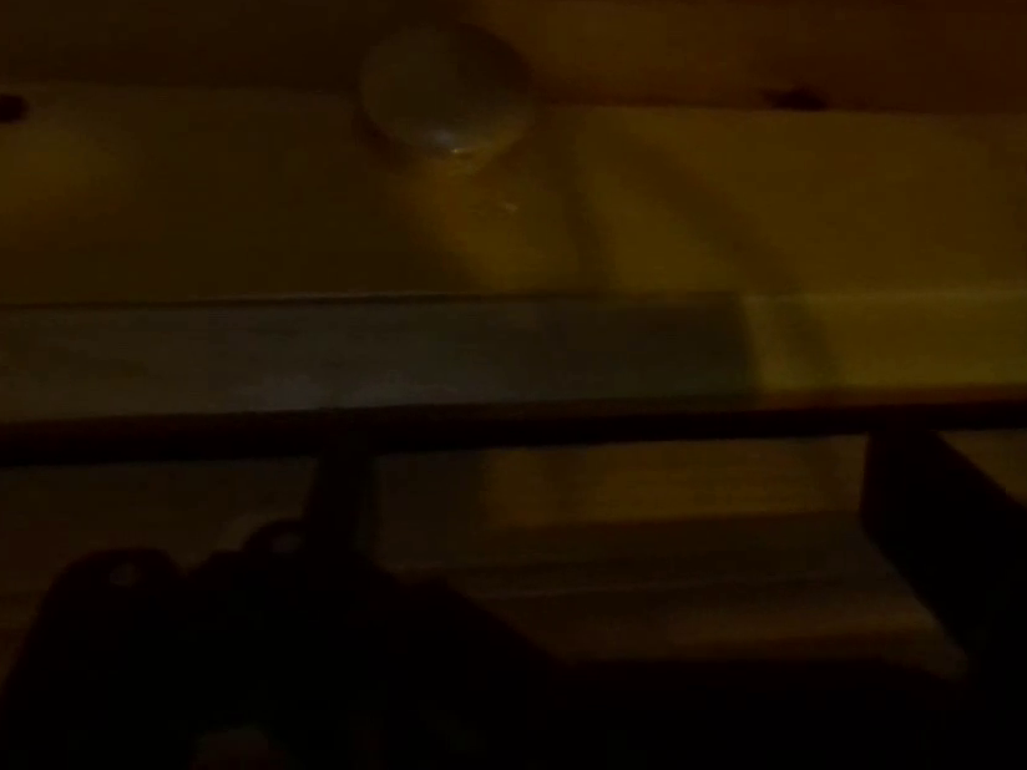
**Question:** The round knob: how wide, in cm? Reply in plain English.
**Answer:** A grasp on the round knob requires a jaw opening of about 4.7 cm.

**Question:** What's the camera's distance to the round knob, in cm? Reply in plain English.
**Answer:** The distance between the camera and the round knob comes out to 23.1 cm.

